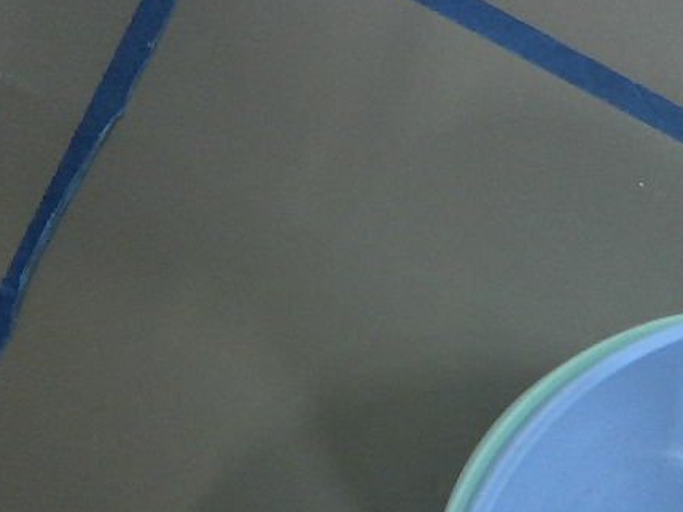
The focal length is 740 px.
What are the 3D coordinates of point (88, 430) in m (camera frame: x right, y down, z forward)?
(-0.077, 0.053, 0.229)

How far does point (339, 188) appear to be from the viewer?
0.747 ft

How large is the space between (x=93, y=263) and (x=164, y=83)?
0.058m

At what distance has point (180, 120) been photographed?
0.744ft

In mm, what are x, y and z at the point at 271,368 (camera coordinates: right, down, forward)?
(-21, 35, 229)

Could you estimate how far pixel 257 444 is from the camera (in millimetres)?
230

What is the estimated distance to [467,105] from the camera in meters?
0.227

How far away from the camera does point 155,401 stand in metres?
0.229

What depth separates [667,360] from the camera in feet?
0.604

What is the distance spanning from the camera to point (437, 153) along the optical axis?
0.228 meters

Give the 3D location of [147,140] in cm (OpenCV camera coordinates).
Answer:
(-5.8, -3.5, 22.7)

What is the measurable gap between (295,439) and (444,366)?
52 mm

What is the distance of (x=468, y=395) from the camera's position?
9.07 inches

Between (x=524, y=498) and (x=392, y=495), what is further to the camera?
(x=392, y=495)

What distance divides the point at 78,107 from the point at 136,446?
104 mm

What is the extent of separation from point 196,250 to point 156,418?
2.09 inches

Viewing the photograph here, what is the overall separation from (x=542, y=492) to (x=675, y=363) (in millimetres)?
49

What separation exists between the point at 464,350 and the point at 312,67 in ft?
0.325

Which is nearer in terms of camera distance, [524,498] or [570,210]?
[524,498]

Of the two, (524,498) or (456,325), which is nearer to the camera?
(524,498)

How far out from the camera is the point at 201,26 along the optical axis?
0.226 m
